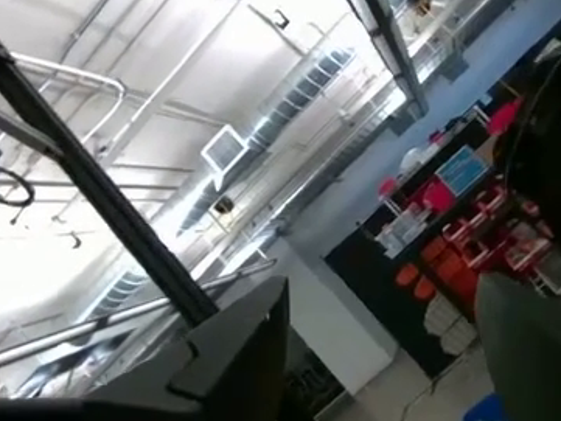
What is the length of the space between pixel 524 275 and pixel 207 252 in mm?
3568

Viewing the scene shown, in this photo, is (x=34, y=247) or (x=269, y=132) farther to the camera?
(x=269, y=132)

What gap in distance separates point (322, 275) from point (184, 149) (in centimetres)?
203.1

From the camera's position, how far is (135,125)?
3.549 meters

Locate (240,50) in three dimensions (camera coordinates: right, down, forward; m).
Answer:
(-0.290, -1.191, 3.781)

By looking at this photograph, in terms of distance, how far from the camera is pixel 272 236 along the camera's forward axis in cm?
561.7

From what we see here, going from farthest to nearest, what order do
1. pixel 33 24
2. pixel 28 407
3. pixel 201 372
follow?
pixel 33 24 → pixel 201 372 → pixel 28 407

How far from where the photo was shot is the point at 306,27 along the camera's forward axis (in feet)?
13.032

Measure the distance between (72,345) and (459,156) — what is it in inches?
147.52

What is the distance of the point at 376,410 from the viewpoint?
15.882 ft

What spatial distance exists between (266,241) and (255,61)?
220.7 centimetres

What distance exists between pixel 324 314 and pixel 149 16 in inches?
136.31

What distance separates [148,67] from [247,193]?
78.56 inches

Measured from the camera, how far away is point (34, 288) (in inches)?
159.63

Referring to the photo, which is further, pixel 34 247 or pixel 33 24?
pixel 34 247

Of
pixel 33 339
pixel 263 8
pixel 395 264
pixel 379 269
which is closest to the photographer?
pixel 395 264

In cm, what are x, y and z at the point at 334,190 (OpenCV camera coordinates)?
(59.4, -21.6, 535.9)

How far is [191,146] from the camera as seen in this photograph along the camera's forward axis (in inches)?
171.48

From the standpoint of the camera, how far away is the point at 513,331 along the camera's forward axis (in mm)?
84

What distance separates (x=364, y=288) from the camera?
500.1 cm

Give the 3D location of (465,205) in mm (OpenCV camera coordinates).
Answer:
(890, -22, 2334)

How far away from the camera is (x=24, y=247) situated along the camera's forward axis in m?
3.618

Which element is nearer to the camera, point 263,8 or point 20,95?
point 20,95
